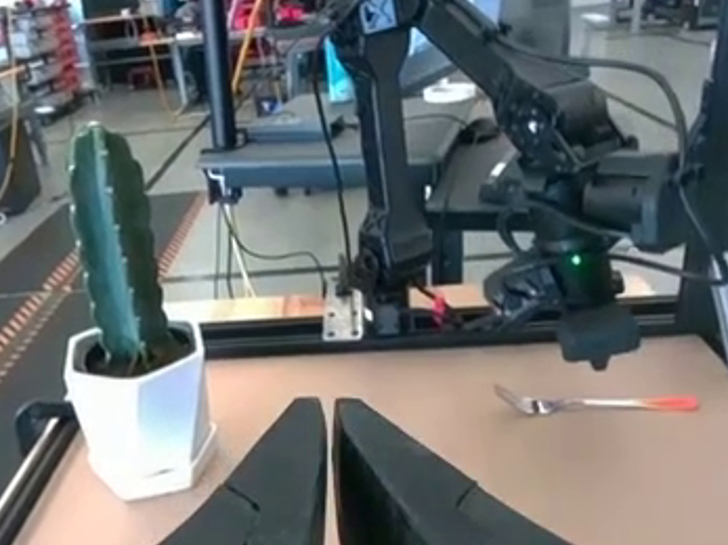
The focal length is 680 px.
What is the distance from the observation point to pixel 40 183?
5110 millimetres

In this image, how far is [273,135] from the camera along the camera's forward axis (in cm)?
142.1

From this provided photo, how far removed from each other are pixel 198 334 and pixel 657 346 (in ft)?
1.839

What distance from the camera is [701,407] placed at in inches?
30.04

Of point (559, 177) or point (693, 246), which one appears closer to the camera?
point (559, 177)

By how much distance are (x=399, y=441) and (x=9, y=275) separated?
4.033 m

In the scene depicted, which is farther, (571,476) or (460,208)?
(460,208)

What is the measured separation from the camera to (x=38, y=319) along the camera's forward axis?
3.075m

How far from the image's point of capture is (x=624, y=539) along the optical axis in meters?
0.596

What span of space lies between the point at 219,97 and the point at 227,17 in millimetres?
148

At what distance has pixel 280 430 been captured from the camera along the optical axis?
0.090 metres

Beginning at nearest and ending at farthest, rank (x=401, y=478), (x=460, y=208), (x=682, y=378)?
(x=401, y=478) < (x=682, y=378) < (x=460, y=208)

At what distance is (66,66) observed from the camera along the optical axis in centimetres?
597.2

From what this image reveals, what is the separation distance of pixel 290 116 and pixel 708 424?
3.374ft

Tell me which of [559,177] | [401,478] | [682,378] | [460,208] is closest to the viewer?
[401,478]

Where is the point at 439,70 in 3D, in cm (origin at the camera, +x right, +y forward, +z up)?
(14.2, 140.1, 39.9)

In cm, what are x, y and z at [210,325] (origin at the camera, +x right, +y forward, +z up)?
(-22.4, 96.9, -7.8)

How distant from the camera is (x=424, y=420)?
0.760 m

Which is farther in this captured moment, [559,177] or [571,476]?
[571,476]

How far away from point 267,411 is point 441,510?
2.418 ft

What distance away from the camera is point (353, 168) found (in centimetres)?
126.5

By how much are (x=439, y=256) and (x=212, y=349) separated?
1.782 ft

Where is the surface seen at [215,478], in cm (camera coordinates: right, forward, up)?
(-15.4, 67.6, -21.3)
